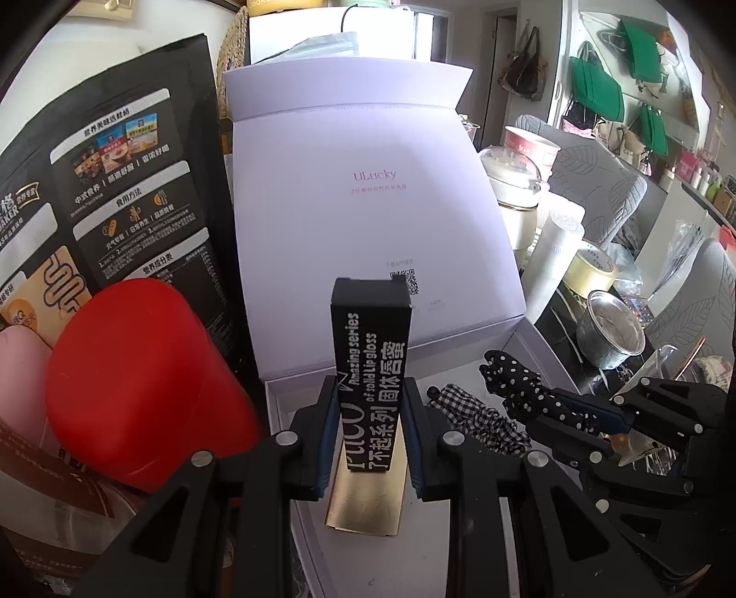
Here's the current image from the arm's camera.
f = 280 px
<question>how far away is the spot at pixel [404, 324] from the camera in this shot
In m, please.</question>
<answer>~0.089 m</answer>
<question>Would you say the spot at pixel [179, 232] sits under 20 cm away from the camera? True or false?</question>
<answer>true</answer>
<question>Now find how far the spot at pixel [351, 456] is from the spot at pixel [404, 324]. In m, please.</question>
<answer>~0.091 m</answer>
